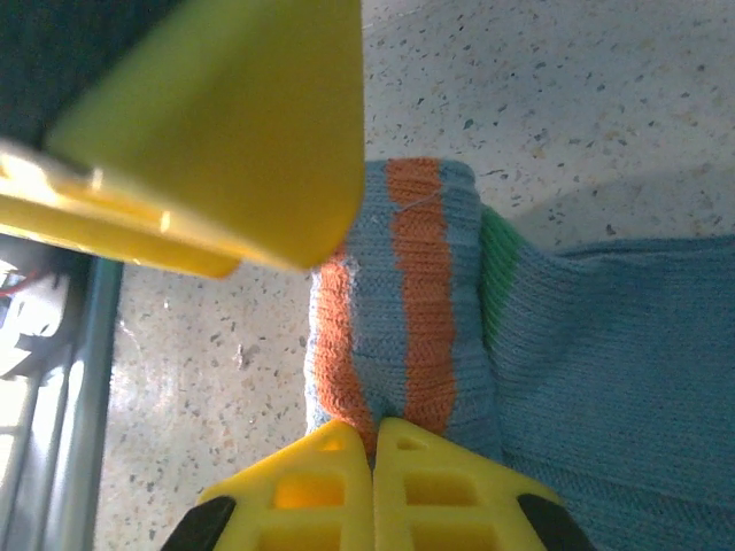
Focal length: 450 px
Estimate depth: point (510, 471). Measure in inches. 2.7 in.
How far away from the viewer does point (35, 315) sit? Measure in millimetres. 263 mm.
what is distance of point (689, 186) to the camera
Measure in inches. 4.1 in.
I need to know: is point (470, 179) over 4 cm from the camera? Yes.
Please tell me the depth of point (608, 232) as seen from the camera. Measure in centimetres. 11.1 cm.
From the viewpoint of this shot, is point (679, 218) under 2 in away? No.
